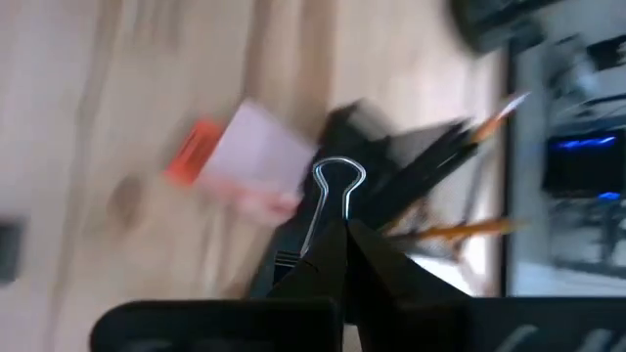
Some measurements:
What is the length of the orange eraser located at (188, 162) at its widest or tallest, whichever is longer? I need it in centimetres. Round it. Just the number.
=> 5
